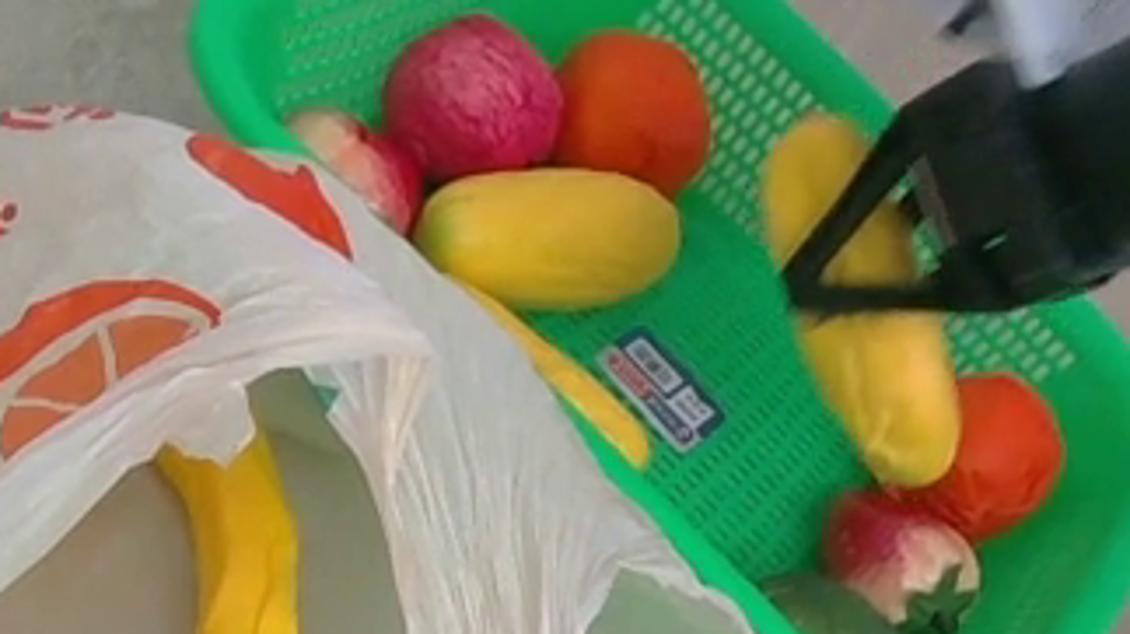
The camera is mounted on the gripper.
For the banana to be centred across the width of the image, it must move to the right.
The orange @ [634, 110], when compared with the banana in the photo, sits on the right.
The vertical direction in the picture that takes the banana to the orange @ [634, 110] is up.
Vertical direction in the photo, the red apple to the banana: down.
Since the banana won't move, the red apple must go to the left in the image to meet it.
